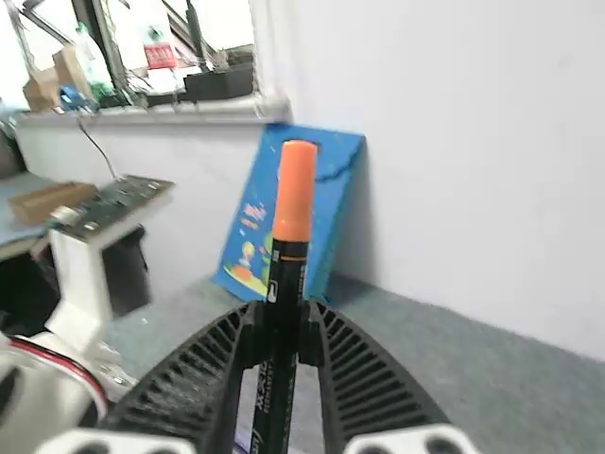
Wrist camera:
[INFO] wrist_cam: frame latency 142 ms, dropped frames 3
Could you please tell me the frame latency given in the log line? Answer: The frame latency is 142 ms.
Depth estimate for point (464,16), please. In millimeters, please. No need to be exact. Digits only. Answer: 417
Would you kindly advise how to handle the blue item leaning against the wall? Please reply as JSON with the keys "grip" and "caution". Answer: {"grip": "hold it gently by its edges", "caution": "avoid bending it or letting it slide down the wall"}
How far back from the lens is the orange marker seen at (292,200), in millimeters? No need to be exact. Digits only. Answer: 125
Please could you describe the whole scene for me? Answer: A black gripper is in the foreground of an indoor room, above a grey surface beside a white wall. A blue item with colourful printing leans against the wall, and assorted things sit on a ledge by the window. Some white equipment and a cardboard box are at the left.
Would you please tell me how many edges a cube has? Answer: A cube has 12 edges.
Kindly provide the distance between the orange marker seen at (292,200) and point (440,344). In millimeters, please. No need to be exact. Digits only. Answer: 415
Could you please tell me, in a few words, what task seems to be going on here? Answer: Gripping and holding a marker upright.
